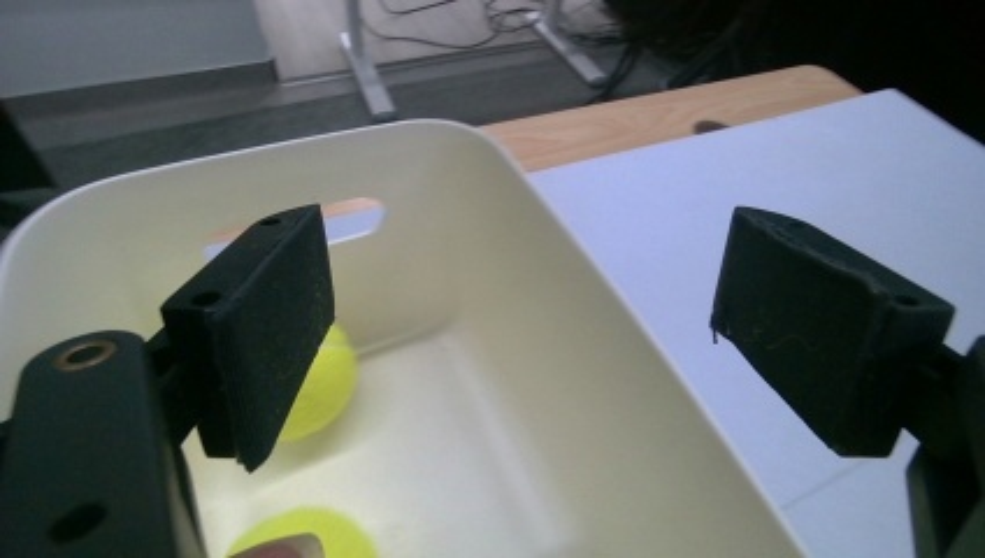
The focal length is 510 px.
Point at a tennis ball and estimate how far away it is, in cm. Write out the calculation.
Position in the image: (319, 403)
Opposite edges: (303, 436), (350, 343)
Size in pixels = sqrt((350 - 303)**2 + (436 - 343)**2) = 104 px
Actual size ~ 5.5 cm
Depth = focal length * actual size / size in pixels = 510 * 5.5 / 104 = 27.0 cm
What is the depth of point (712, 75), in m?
1.53
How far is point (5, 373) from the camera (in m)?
0.16
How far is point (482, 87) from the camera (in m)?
1.74
